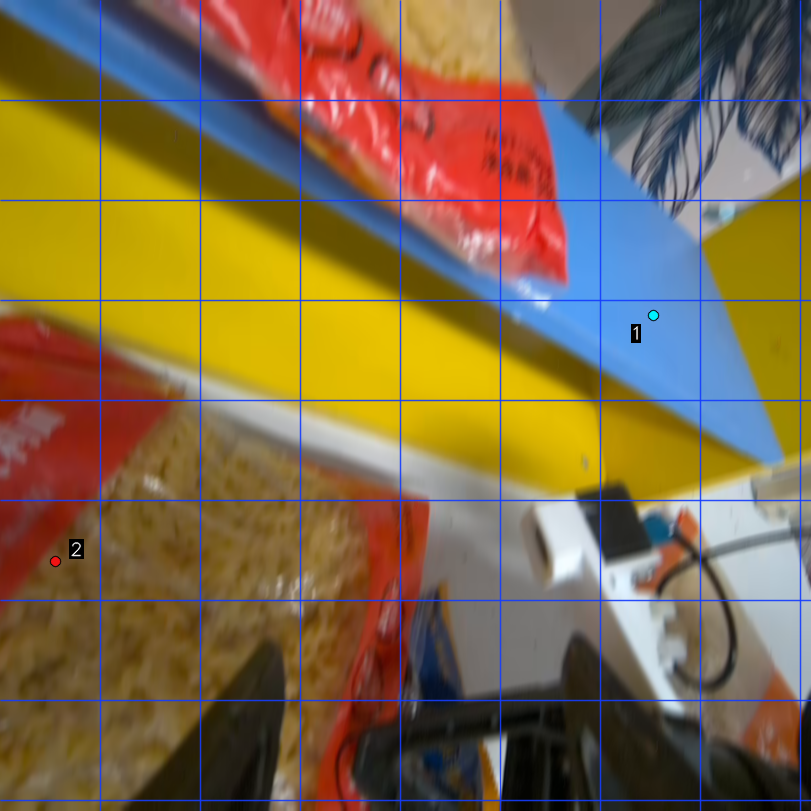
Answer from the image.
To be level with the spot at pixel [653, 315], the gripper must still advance 192 millimeters.
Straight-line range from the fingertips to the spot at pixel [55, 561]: 108 millimeters.
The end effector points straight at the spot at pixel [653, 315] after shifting 134 millimeters to the right and 8 millimeters up.
